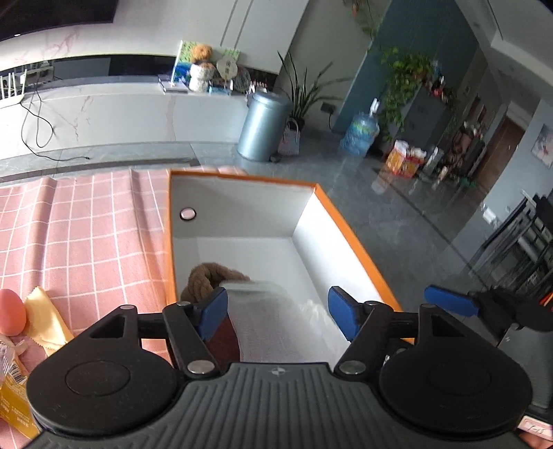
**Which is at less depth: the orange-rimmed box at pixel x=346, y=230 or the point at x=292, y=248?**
The orange-rimmed box at pixel x=346, y=230.

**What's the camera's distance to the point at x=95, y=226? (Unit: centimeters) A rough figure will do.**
31 centimeters.

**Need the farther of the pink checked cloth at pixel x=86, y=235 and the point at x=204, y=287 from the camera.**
The pink checked cloth at pixel x=86, y=235.

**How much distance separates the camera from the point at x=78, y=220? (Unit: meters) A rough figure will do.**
0.30 meters.

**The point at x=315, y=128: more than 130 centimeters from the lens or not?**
Yes.

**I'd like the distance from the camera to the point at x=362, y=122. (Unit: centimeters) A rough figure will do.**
216 centimeters.

